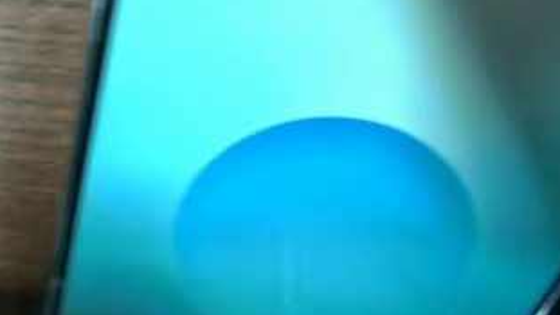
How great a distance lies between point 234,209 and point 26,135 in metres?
0.031

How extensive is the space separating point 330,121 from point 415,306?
0.108ft

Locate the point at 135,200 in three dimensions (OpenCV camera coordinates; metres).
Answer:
(-0.020, 0.006, 0.082)

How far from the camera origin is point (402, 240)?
0.084 metres

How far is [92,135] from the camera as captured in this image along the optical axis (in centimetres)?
7.8

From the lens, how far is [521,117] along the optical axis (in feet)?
0.251

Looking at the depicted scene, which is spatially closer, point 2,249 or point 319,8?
point 319,8

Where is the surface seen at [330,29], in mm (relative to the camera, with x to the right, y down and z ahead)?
(6, -16, 70)

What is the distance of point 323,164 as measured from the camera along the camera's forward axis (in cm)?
7.8

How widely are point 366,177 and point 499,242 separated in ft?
0.073

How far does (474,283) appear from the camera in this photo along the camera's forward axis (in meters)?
0.088

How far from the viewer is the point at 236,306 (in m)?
0.089

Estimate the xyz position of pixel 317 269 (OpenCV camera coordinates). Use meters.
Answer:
(0.005, 0.016, 0.086)

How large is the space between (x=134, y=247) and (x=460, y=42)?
0.053m

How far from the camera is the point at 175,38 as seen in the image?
0.071m

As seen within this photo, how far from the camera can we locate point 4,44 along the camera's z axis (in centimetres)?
7.3

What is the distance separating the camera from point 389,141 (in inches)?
3.03

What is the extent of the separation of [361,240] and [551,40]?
0.036 m

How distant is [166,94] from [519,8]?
4.5cm
